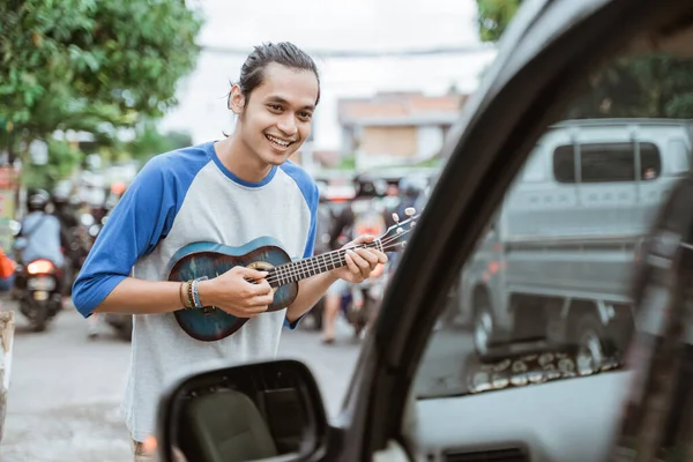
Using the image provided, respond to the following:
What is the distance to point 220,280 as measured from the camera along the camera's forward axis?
2.18 metres

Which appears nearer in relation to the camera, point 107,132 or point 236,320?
point 236,320

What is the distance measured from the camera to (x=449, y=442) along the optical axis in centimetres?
126

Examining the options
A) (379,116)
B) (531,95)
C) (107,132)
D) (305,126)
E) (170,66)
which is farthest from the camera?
(379,116)

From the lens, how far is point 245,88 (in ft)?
7.42

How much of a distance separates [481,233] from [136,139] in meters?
26.0

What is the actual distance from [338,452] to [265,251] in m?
1.09

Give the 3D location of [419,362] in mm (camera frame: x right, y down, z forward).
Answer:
(93, 167, 1213)

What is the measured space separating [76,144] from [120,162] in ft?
52.9

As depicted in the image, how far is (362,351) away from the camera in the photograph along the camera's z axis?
49.1 inches

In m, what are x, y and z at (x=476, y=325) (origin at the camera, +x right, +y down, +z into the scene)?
(0.17, 0.12, 1.22)

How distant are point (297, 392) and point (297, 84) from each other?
3.40 ft

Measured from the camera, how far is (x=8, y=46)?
6.06 metres

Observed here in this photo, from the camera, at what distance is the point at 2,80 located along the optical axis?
6.32 metres

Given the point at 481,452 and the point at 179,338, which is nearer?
the point at 481,452

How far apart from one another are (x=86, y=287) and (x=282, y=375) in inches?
38.0

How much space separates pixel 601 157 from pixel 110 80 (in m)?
6.84

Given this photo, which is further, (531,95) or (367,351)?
(367,351)

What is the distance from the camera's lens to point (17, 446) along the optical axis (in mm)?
5574

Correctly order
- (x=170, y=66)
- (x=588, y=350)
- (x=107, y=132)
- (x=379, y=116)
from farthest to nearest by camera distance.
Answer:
(x=379, y=116) > (x=107, y=132) > (x=170, y=66) > (x=588, y=350)

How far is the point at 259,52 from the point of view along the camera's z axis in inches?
89.4

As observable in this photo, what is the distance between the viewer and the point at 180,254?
2.25 metres

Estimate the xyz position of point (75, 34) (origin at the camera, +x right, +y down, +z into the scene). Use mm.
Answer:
(-1862, -1354, 6559)
